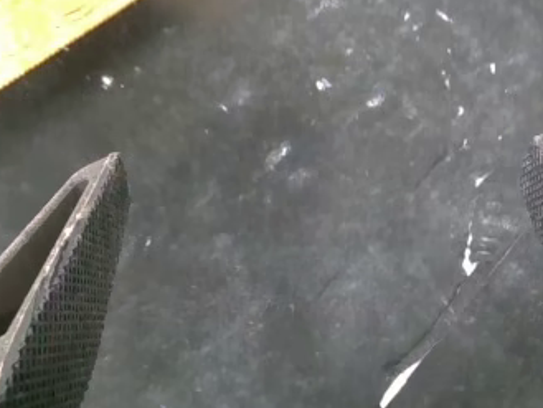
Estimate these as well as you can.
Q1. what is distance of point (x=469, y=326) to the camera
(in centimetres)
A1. Point (x=469, y=326) sits about 26.1 centimetres away.

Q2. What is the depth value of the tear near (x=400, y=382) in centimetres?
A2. It's roughly 24.9 centimetres from the lens.

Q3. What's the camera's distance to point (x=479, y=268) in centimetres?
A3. Somewhere near 26.8 centimetres.

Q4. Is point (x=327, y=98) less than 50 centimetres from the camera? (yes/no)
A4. Yes.

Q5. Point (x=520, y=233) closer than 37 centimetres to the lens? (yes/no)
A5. Yes.

